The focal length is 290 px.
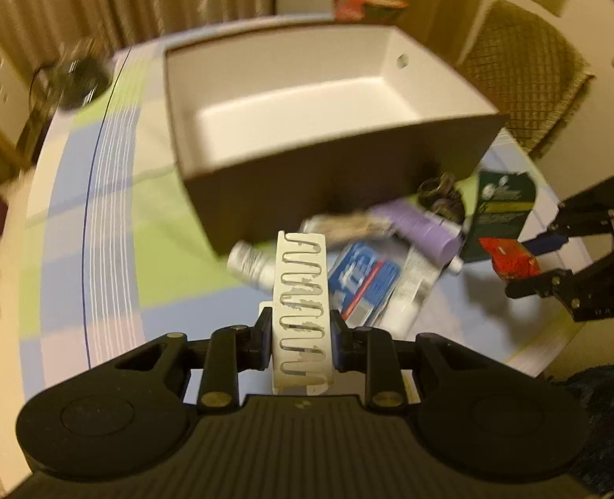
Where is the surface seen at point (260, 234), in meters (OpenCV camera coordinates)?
(-0.042, -0.014, 0.266)

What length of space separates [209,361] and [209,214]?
0.154 m

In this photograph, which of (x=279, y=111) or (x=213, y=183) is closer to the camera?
(x=213, y=183)

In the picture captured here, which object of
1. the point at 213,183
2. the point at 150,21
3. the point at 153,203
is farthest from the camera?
the point at 150,21

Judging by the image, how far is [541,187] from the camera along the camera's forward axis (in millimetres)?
357

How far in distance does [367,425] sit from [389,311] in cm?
19.9

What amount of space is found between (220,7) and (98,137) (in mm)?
1279

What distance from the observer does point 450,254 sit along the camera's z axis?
0.235 m

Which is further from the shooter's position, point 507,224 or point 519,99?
point 519,99

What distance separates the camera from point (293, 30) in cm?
31.2

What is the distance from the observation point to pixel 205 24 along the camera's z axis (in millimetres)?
1129

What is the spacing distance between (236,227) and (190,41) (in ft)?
0.826

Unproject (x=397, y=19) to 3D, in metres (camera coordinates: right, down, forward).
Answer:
(0.204, -0.512, 0.483)

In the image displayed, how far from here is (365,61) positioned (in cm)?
39.8

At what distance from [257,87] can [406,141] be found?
26.2cm

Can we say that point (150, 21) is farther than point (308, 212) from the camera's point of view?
Yes

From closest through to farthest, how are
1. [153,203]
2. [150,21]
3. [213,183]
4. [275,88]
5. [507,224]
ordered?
[213,183]
[507,224]
[153,203]
[275,88]
[150,21]

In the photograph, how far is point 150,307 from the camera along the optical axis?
248 millimetres

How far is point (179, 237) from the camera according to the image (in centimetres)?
28.2

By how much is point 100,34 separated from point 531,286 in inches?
69.18

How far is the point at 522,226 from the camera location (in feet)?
0.859

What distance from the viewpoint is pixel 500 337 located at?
0.252 meters

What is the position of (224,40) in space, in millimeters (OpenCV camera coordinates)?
(-103, -262, 289)
